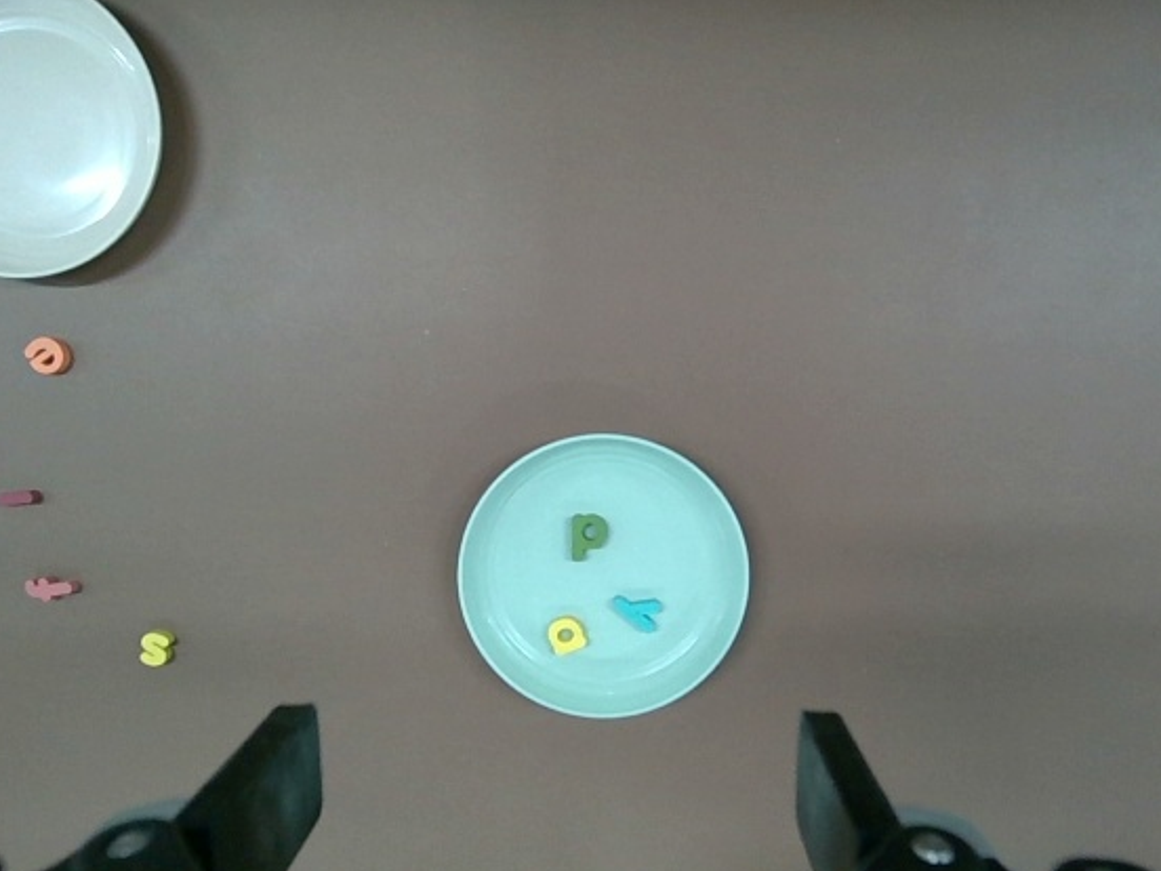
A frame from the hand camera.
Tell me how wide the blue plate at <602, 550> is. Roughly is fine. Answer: 198 mm
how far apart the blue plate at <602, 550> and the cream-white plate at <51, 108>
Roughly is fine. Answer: 488 mm
